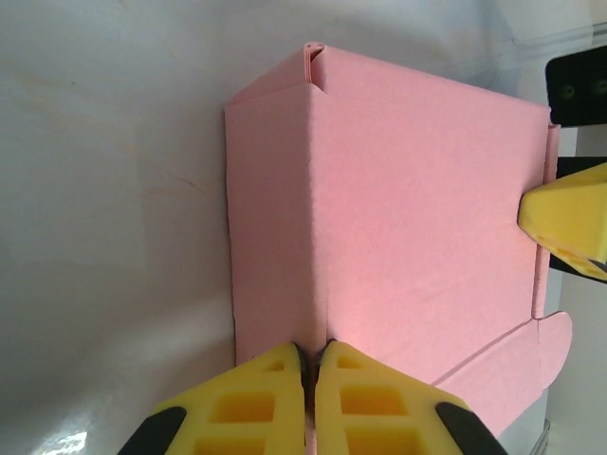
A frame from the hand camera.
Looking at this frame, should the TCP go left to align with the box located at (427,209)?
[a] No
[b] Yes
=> [a] No
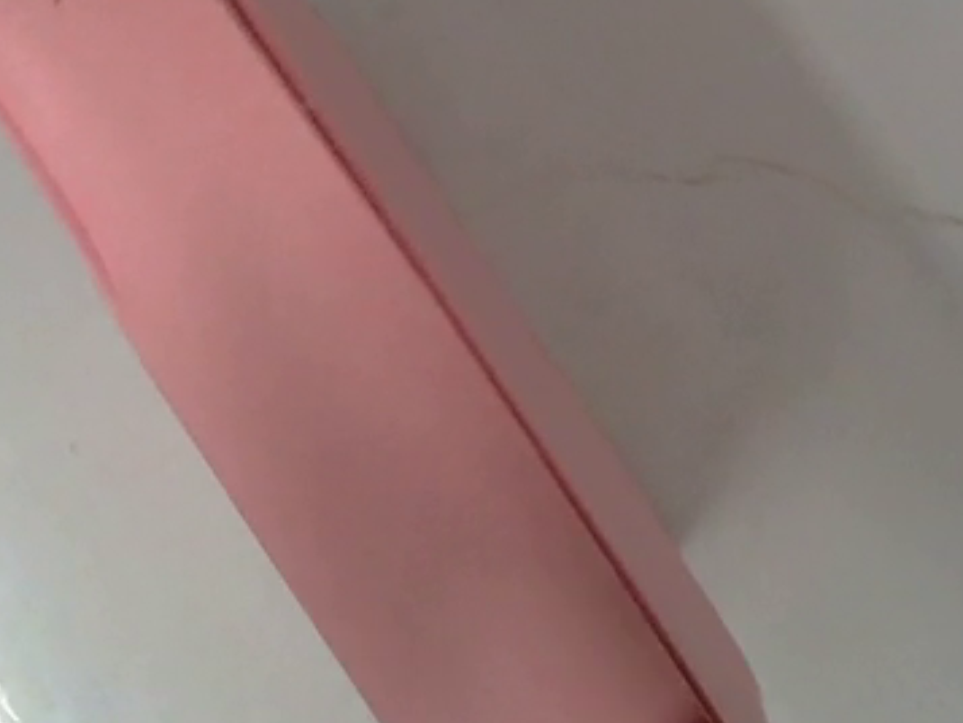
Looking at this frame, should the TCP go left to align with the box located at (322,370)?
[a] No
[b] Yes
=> [b] Yes
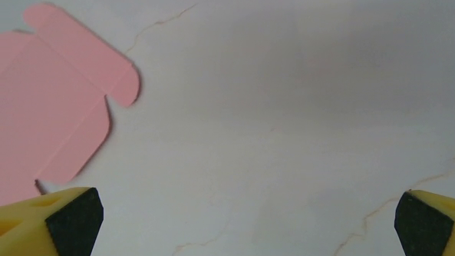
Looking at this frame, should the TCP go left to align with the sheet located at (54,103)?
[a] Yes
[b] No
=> [a] Yes
